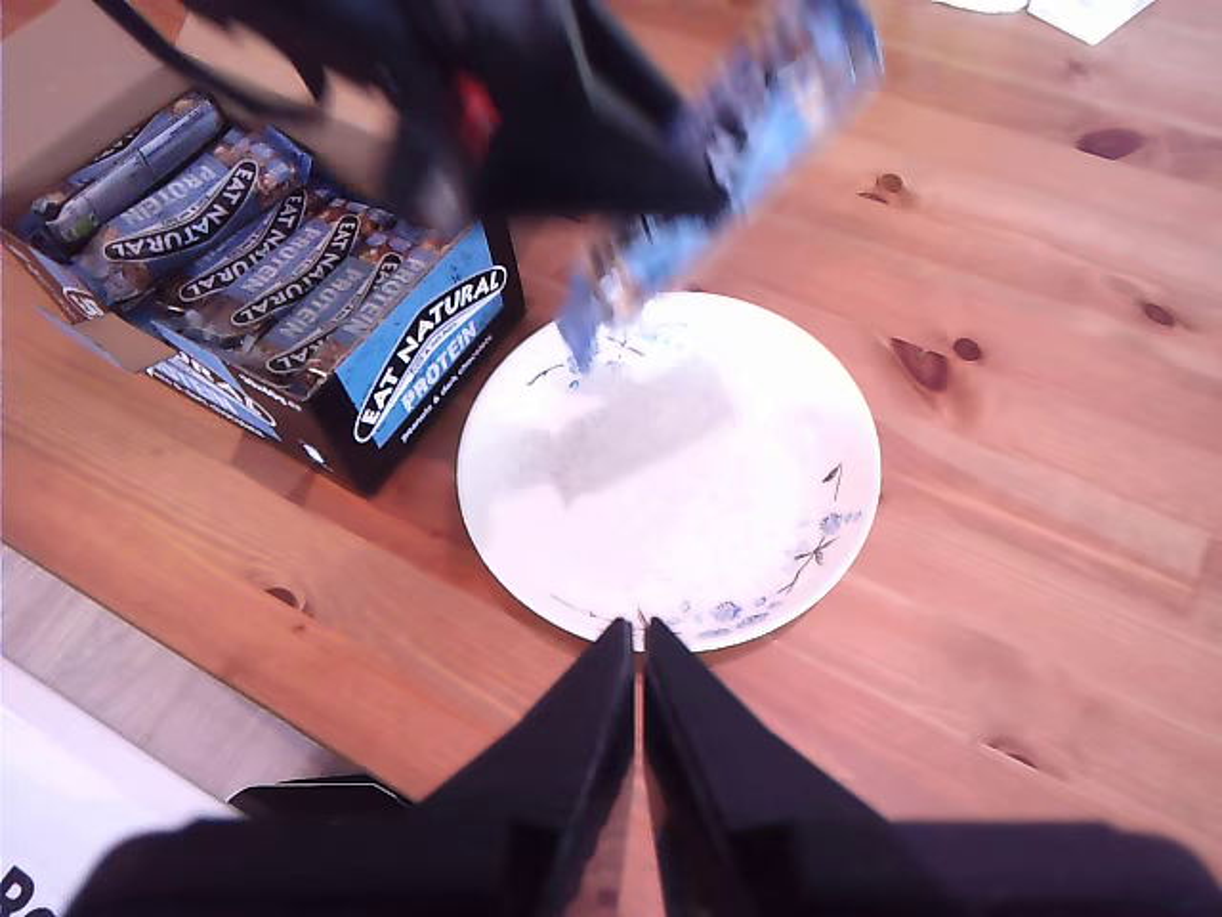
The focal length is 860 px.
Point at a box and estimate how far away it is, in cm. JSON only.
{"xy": [375, 405], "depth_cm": 40.0}
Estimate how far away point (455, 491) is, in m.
0.434
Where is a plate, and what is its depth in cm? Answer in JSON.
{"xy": [690, 486], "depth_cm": 41.9}
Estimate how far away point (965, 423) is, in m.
0.437
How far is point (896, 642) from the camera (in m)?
0.382
